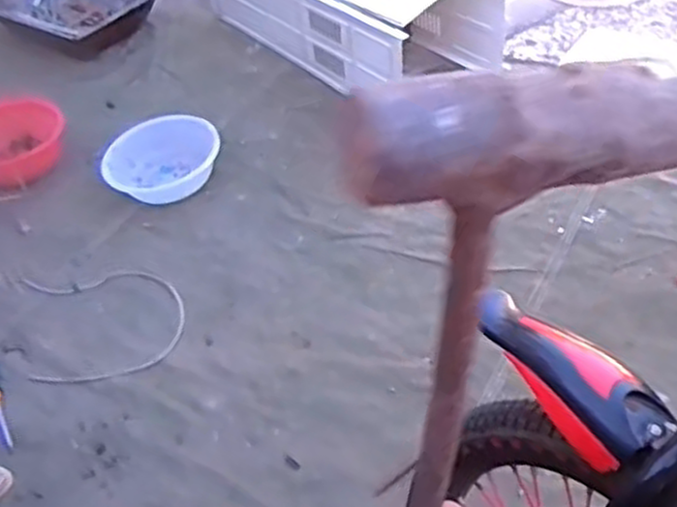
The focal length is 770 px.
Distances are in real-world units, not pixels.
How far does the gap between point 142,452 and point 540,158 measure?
3.906ft

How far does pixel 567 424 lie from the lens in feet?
2.030

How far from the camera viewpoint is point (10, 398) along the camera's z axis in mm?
1451

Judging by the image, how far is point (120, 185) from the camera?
1.735 meters

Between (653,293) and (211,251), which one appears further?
(211,251)

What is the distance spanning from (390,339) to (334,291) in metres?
0.288

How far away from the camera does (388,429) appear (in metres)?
1.192

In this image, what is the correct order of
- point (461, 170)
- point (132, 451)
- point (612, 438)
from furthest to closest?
1. point (132, 451)
2. point (612, 438)
3. point (461, 170)

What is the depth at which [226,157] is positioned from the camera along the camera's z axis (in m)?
1.763

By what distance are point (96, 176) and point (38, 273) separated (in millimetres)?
250

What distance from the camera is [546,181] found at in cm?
14.1

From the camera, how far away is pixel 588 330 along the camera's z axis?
4.131 ft

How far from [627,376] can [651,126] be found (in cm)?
50.3

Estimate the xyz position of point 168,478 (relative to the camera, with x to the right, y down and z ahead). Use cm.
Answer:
(-25.6, 34.1, 117.8)

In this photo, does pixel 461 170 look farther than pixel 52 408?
No

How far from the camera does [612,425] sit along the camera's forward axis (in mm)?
580

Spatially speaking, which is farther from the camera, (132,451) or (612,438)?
(132,451)

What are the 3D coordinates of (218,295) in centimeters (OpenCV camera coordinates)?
(-24.2, 8.7, 159.5)

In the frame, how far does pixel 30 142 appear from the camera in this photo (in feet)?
6.558

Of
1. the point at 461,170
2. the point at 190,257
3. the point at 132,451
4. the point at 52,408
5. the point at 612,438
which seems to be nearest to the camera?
the point at 461,170

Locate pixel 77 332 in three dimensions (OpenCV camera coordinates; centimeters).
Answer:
(-50.3, 15.5, 154.1)

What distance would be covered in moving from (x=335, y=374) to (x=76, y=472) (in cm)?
45.1

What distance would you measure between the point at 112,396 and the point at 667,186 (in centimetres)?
108.6
